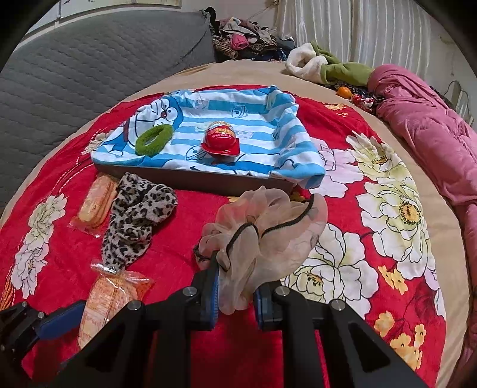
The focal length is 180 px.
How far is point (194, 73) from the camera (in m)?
0.786
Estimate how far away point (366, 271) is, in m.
0.132
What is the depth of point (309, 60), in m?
0.705
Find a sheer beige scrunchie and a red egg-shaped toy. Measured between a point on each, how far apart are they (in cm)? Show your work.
Sheer beige scrunchie: at (268, 227), depth: about 9.7 cm
Red egg-shaped toy: at (221, 140), depth: about 22.9 cm
Difference in the image plane: about 10.6 cm
Depth difference = 22.9 - 9.7 = 13.2 cm
Distance = sqrt(difference in the image plane^2 + depth difference^2) = sqrt(10.6^2 + 13.2^2) = 16.9 cm
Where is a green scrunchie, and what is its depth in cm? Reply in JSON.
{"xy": [153, 140], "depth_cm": 26.9}
